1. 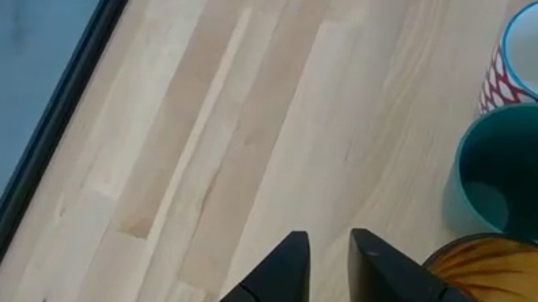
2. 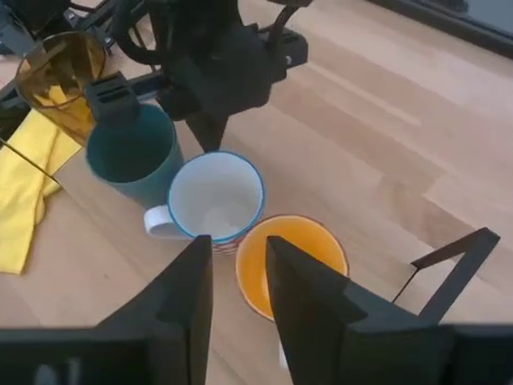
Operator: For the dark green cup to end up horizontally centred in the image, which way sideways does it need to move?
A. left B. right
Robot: B
